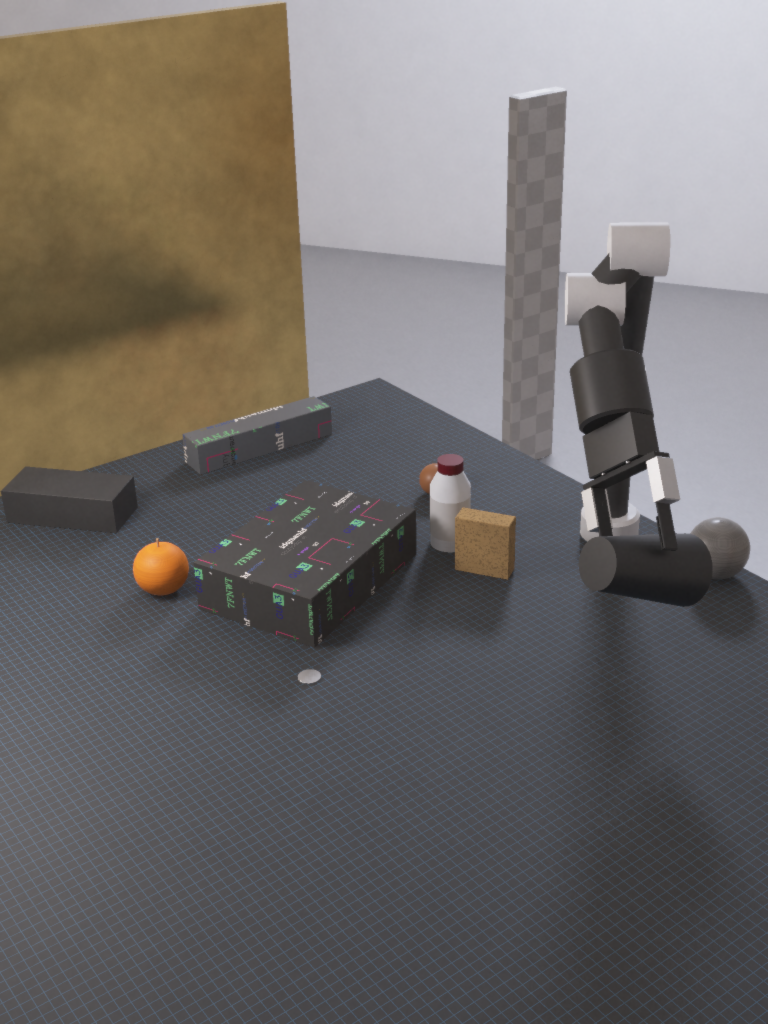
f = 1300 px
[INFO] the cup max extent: 0.4 feet
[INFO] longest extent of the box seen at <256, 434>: 0.7 feet
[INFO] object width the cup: 0.2 feet
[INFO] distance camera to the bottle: 4.9 feet
